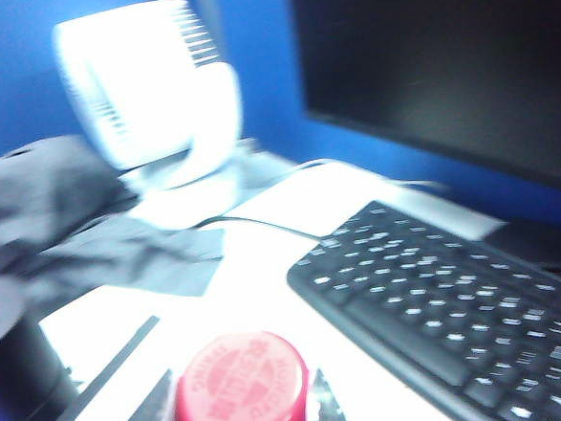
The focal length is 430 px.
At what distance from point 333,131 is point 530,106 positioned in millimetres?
380

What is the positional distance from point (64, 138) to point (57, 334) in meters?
0.245

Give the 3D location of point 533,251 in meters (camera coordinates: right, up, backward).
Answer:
(0.241, -0.039, -0.415)

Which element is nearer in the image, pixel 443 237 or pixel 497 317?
pixel 497 317

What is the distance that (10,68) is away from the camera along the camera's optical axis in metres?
0.570

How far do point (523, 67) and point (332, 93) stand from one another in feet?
0.585

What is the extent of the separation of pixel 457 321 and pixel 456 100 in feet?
0.565

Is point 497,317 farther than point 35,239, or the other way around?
point 35,239

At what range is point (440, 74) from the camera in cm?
32.5

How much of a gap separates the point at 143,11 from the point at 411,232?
403 mm

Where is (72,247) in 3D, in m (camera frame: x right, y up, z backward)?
(-0.226, -0.040, -0.475)

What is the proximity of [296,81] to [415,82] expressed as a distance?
0.340 m

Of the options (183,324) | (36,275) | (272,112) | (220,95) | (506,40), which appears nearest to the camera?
(506,40)

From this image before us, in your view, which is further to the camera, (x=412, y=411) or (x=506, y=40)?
(x=412, y=411)

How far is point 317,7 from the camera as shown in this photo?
1.241ft

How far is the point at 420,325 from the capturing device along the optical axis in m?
0.355

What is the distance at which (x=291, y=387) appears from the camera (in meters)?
0.092

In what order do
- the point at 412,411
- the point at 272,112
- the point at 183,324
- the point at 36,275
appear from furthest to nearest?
the point at 272,112, the point at 36,275, the point at 183,324, the point at 412,411

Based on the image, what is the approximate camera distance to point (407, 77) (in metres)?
0.347

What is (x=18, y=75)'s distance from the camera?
57.9cm

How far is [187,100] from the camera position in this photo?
540 millimetres

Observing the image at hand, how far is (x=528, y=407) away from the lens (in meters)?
0.289

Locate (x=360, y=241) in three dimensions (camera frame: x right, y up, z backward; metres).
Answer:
(0.082, -0.032, -0.444)
